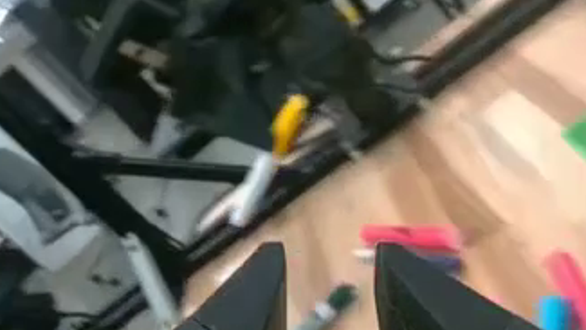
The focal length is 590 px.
the spot at pixel (224, 51) depth value: 378 millimetres
camera range to the spot at pixel (426, 197): 601 millimetres
d(the spot at pixel (226, 163), the spot at pixel (224, 51)): 424 millimetres
line length the spot at pixel (426, 197) to the spot at pixel (503, 125): 108 millimetres
dist the spot at pixel (282, 24) to the spot at pixel (435, 312): 366 millimetres
the spot at pixel (540, 213) depth from viewpoint: 480 millimetres
extra depth of the spot at pixel (226, 163) over the spot at pixel (282, 24): 371 millimetres
